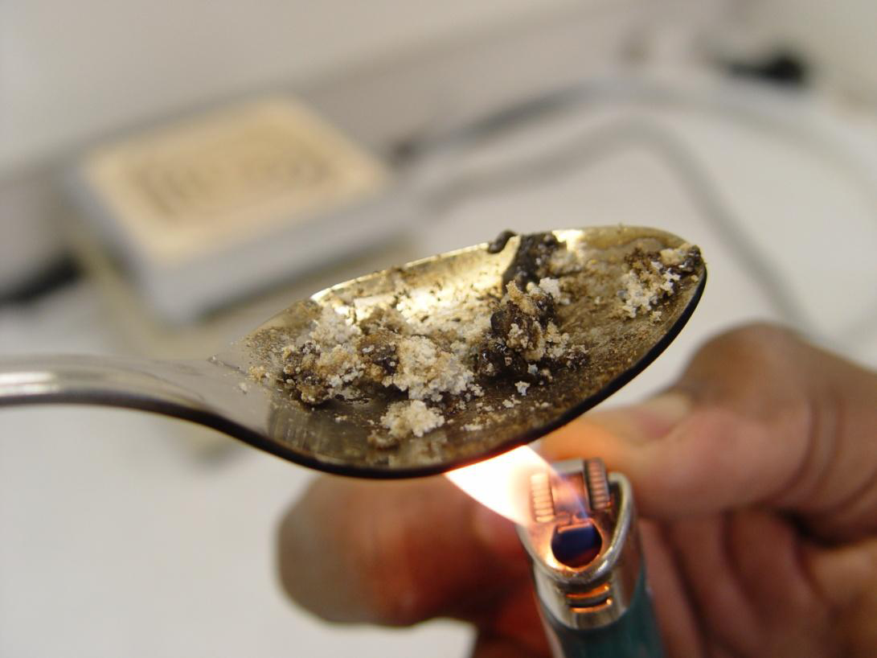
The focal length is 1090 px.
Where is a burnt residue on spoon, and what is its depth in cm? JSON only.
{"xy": [476, 335], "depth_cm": 12.5}
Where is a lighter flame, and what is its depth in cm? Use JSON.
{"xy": [502, 483], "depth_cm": 12.6}
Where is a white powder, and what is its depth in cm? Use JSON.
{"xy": [428, 370], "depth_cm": 12.1}
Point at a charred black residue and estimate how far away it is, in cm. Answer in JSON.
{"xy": [531, 259], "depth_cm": 13.2}
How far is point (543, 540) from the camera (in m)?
0.123
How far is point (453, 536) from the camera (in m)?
0.178
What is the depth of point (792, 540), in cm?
17.9
